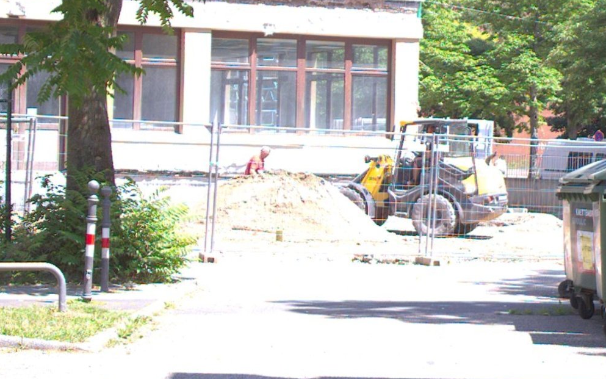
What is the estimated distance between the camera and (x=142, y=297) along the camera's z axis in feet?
65.7

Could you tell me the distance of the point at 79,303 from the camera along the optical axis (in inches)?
736

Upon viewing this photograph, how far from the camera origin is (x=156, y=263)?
2206 cm

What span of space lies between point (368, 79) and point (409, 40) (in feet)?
4.98

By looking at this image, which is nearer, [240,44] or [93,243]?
[93,243]

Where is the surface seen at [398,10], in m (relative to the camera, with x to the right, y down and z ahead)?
(2.43, -4.53, 53.21)

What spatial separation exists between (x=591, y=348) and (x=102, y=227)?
4844 mm

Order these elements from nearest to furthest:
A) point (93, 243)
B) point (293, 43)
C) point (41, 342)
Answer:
point (41, 342)
point (93, 243)
point (293, 43)

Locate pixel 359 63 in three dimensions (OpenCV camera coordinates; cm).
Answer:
(143, -319, 5318)

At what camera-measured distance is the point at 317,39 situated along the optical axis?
52420 millimetres

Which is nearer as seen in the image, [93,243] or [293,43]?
[93,243]

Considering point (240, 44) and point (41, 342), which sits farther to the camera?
point (240, 44)

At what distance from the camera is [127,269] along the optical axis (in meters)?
21.7

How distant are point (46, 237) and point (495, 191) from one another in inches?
887

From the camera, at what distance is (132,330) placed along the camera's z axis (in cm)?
1556

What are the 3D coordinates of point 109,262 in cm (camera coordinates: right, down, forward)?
(-174, 65, 1889)

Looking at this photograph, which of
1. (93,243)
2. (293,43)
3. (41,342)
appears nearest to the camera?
(41,342)

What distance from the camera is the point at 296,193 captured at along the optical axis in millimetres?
41620

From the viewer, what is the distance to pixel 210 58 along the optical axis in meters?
51.0

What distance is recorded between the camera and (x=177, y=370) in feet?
43.8

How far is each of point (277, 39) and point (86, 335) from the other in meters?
37.6

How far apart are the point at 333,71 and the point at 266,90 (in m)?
1.96

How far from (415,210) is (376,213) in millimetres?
2473
